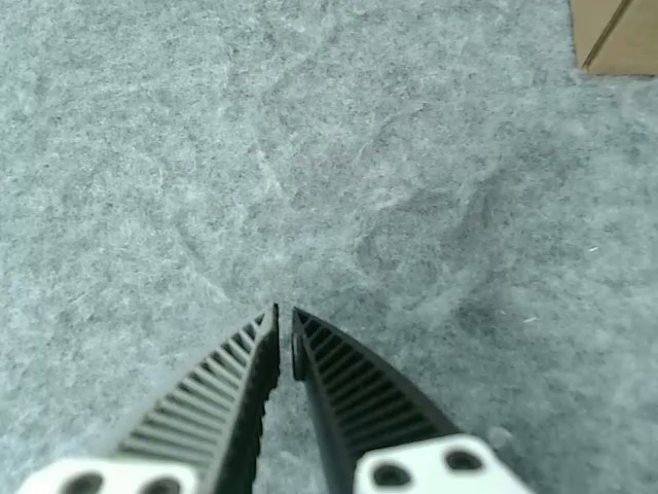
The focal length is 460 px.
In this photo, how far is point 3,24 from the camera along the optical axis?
225mm

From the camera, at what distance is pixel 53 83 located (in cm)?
21.2

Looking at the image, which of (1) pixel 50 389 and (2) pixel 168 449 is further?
(1) pixel 50 389

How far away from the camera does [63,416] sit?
0.565ft

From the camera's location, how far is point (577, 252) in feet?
0.551

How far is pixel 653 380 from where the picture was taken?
0.154 meters

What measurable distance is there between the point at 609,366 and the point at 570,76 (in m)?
0.113

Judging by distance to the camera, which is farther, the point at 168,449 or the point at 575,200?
the point at 575,200

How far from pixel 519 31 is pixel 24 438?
0.252m

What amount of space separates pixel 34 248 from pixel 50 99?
0.230 ft

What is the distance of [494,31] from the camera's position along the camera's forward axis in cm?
19.5

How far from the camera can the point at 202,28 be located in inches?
8.29

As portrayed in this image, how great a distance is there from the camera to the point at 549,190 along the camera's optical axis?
0.574ft

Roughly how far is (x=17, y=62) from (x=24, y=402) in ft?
0.508

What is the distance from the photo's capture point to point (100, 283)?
0.606ft

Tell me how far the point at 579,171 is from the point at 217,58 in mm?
157

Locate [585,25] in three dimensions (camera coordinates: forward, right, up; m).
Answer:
(0.183, 0.101, 0.089)

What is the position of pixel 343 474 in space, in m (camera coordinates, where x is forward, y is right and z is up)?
(0.079, 0.003, -0.038)

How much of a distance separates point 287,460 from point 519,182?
0.132m

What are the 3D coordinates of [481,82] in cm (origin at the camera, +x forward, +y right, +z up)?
(18.9, 6.2, 6.9)
